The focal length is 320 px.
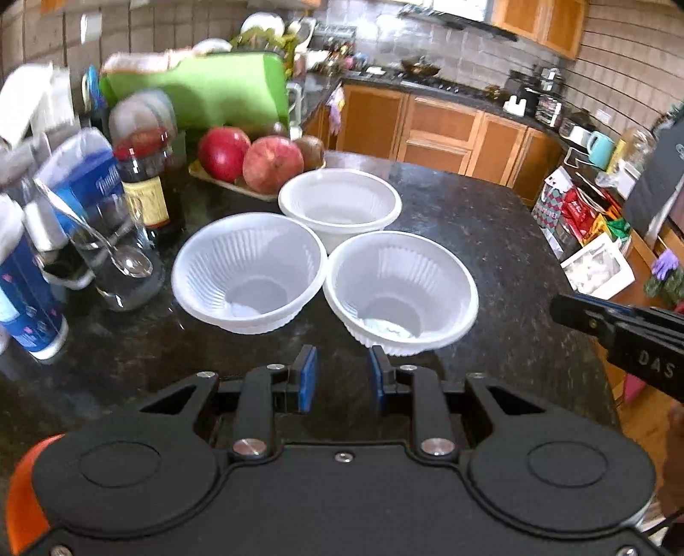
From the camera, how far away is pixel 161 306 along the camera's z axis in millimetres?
263

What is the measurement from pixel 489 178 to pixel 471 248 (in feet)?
7.730

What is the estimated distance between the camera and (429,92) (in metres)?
1.954

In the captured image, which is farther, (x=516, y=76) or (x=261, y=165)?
(x=516, y=76)

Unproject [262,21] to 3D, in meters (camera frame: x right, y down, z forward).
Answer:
(-0.457, -1.378, 1.220)

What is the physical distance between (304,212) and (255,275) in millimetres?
98

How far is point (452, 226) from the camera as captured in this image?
41.6cm

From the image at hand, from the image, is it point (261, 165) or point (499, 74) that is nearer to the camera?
point (261, 165)

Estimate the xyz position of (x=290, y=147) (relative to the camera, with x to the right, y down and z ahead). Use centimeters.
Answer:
(-7.3, -16.7, 36.9)

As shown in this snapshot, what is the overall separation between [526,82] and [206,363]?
117.65 inches

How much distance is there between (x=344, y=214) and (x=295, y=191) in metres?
0.068

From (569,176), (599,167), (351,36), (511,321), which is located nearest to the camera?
(511,321)

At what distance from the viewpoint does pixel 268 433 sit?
0.065 meters

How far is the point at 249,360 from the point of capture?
9.52 inches

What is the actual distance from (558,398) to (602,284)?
1.268m

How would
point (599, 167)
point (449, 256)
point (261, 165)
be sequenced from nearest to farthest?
1. point (449, 256)
2. point (261, 165)
3. point (599, 167)

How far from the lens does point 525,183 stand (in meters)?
2.318

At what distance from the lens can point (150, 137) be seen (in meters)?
0.245

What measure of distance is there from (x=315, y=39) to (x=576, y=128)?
82.62 inches

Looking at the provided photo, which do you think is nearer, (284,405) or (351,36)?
(284,405)

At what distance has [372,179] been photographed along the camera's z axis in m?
0.353

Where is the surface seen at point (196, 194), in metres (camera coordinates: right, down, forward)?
(-0.210, -0.120, 0.394)

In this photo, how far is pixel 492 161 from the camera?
2.253 metres
